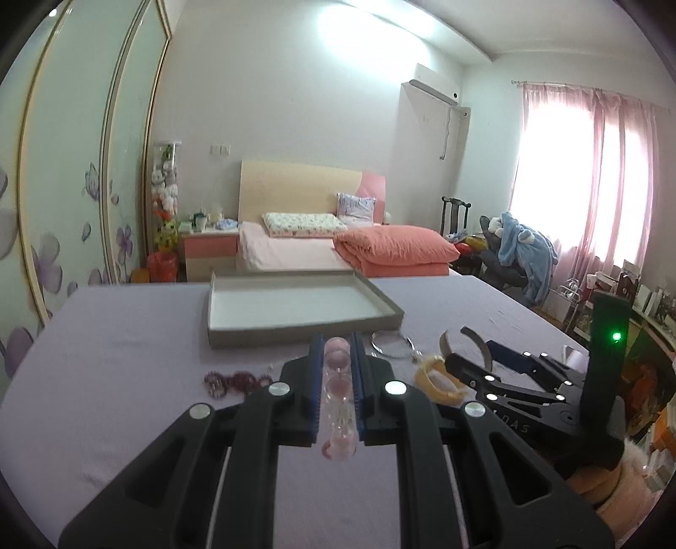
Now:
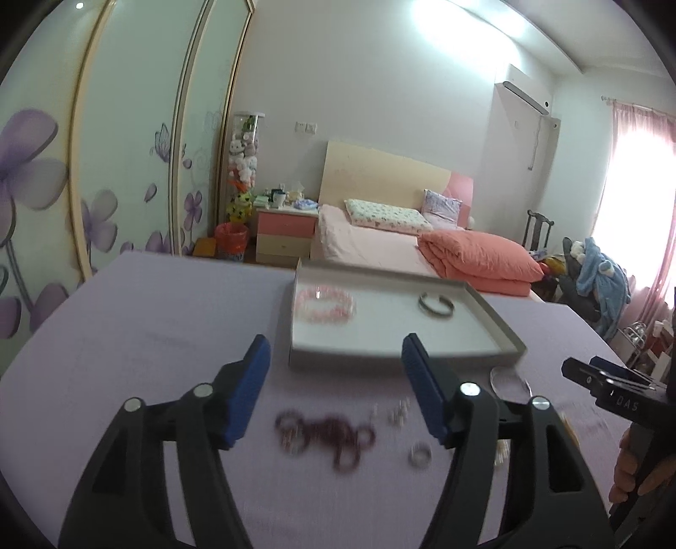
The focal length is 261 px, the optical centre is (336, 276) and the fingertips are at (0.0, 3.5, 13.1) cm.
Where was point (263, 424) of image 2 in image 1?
[196, 383]
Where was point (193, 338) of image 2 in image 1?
[143, 337]
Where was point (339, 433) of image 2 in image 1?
[246, 382]
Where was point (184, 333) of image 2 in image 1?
[136, 336]
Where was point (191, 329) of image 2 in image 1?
[141, 332]
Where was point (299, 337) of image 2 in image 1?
[215, 323]
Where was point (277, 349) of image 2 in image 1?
[202, 335]
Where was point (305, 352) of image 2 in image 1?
[220, 332]
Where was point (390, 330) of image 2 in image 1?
[287, 311]
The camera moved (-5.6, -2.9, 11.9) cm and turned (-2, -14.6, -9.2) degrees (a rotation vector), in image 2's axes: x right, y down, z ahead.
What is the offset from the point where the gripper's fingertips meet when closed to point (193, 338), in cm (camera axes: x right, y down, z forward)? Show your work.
Match in image 1: (143, 337)
Lens distortion: large, but it mostly cancels out here
With the camera's turn undone = (143, 337) rotated by (2, 14.6, 9.2) degrees = (226, 298)
Shift in y = 298 - 338 = -40 px
Pixels from centre = 298 - 276 = 22 px
Depth = (focal length * move down - pixels from centre * move ahead) / shift = (261 * (-2.9) - 22 * 11.9) / (-40) = (-756.9 - 261.8) / (-40) = -1018.7 / (-40) = 25.5 cm
Right of the camera ≈ -16.1 cm
Down from the camera ≈ 7.0 cm
Offset = (right, down, depth) - fingertips = (-16.1, 7.0, 25.5) - (0.0, 3.5, 13.1) = (-16.1, 3.5, 12.4) cm
Would closing now pinch that exact spot? no
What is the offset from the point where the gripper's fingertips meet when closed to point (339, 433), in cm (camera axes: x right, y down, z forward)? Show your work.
Match in image 1: (246, 382)
Lens distortion: too large to triangulate
Estimated depth ≈ 19.5 cm
Right of the camera ≈ 0.2 cm
Down from the camera ≈ 13.7 cm
Offset = (right, down, depth) - fingertips = (0.2, 13.7, 19.5) - (0.0, 3.5, 13.1) = (0.2, 10.2, 6.4) cm
Would closing now pinch that exact spot? no
